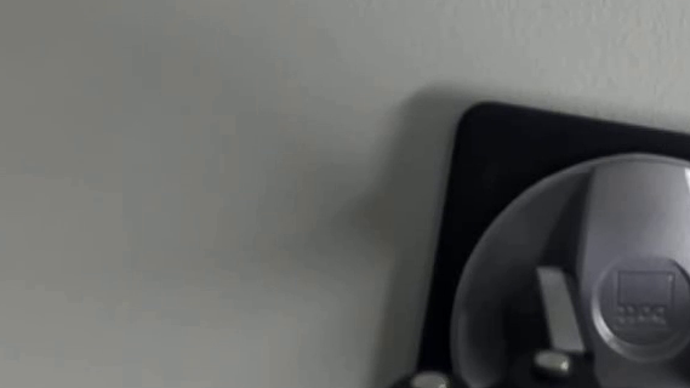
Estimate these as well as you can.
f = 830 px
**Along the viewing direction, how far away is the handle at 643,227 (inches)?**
Its depth is about 6.9 in.

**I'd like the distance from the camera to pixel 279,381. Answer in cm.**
Depth: 22.3 cm.

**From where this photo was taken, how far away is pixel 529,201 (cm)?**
Around 19.1 cm.

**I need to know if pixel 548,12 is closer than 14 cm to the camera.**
no

